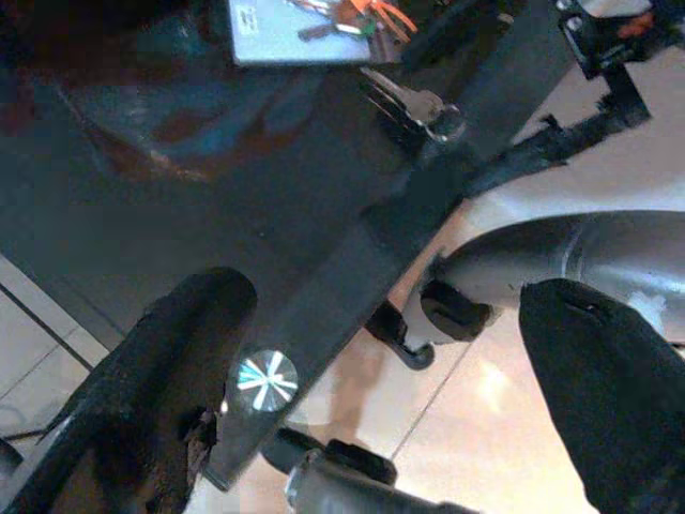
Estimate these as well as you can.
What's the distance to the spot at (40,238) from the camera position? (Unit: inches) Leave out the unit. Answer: 8.8
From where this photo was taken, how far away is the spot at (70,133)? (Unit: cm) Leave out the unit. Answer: 23.5
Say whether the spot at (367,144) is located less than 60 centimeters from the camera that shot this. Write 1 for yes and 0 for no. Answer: 1
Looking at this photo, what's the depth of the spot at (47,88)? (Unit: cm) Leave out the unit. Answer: 23.8
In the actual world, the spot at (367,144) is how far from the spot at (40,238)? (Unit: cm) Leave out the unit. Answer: 18.3
